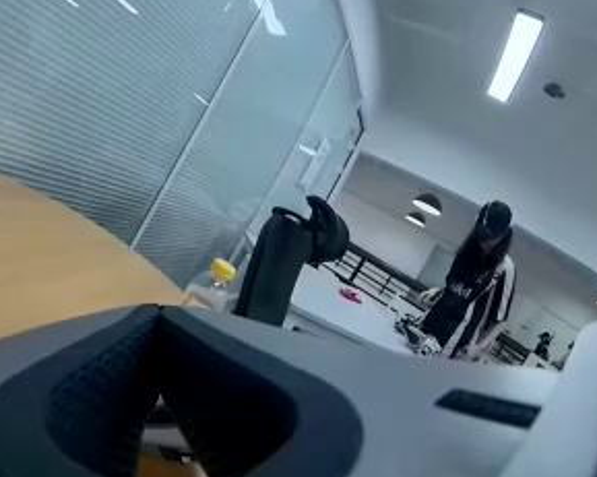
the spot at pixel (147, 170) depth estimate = 1.1 m
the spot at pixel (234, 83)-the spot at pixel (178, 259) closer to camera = the spot at pixel (234, 83)
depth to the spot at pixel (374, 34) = 2.6 m
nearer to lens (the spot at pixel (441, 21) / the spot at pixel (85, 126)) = the spot at pixel (85, 126)
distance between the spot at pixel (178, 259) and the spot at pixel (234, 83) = 1.0 m
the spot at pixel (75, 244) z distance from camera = 0.6 m
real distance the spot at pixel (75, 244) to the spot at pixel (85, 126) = 0.5 m
